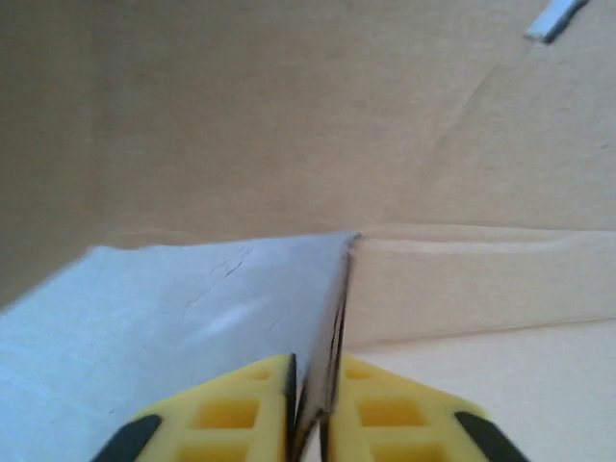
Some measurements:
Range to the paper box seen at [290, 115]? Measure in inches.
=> 7.1in, roughly.
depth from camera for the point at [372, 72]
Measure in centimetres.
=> 20.6cm or so.
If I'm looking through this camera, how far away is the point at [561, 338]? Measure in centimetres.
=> 19.1cm from the camera.
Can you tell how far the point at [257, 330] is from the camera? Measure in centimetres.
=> Roughly 14.7cm.
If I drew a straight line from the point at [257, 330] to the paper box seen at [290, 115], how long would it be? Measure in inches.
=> About 4.0in.
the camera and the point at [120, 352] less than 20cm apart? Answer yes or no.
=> Yes
